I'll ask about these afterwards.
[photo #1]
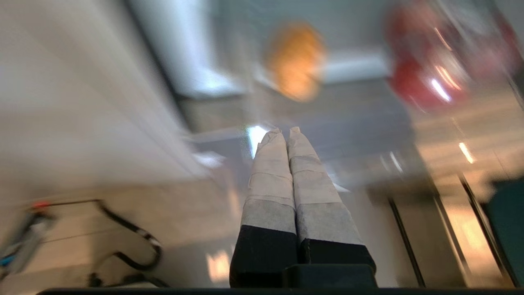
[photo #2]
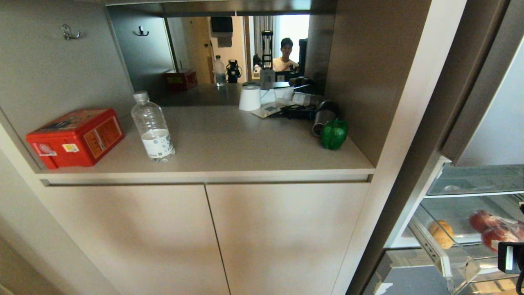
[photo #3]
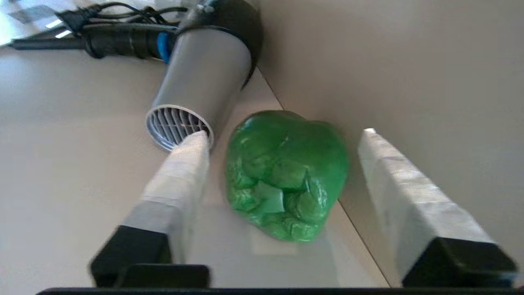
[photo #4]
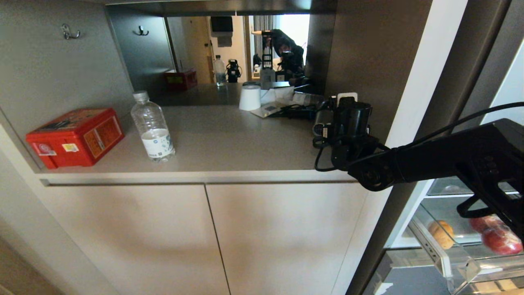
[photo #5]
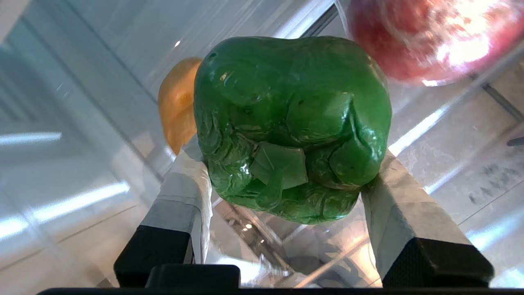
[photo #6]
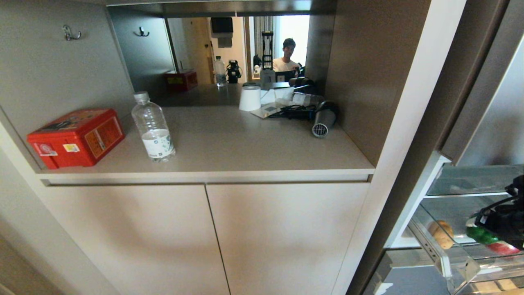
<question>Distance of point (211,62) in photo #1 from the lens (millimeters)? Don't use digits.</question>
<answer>Three hundred twenty-eight millimetres</answer>
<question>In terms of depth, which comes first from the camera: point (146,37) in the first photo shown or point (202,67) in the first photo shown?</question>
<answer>Point (146,37) in the first photo shown</answer>
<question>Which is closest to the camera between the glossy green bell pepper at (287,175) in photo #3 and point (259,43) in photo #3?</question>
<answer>The glossy green bell pepper at (287,175) in photo #3</answer>
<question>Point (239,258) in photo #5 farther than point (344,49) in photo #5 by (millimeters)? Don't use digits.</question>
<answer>One hundred twenty-nine millimetres</answer>
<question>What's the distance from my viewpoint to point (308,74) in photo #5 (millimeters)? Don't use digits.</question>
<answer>Eighty-two millimetres</answer>
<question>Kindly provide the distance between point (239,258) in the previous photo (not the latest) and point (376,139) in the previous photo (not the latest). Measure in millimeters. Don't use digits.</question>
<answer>One hundred sixty-nine millimetres</answer>
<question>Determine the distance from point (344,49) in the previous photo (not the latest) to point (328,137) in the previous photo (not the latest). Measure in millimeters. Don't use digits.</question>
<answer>Twenty-nine millimetres</answer>
